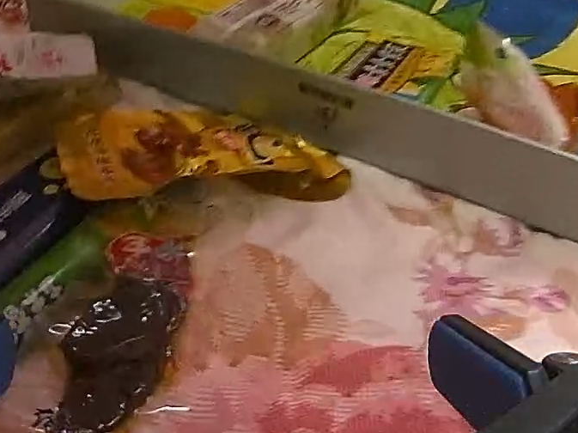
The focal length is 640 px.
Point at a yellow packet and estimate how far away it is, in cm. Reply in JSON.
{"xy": [116, 153], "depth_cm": 23.2}
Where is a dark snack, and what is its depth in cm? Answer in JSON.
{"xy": [116, 347], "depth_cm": 16.4}
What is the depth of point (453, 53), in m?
0.320
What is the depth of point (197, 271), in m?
0.204
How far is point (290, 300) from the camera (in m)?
0.196
